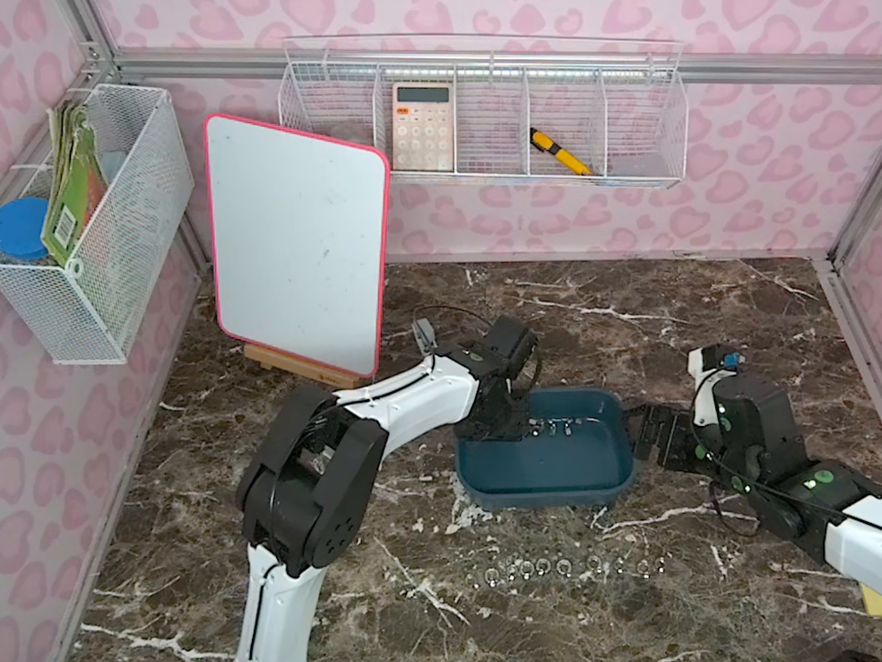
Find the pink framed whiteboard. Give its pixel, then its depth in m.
(287, 243), 1.360 m
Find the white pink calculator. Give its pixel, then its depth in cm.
(424, 111), 96.4 cm
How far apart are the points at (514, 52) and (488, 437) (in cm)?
55.3
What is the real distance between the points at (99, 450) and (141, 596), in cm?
24.0
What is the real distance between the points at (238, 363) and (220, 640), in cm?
42.3
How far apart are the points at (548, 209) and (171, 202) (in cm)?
60.8
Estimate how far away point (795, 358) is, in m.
1.09
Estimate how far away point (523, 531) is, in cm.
90.6
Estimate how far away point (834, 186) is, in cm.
116.1
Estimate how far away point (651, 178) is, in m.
0.98
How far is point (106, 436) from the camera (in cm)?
99.2
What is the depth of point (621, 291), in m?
1.19
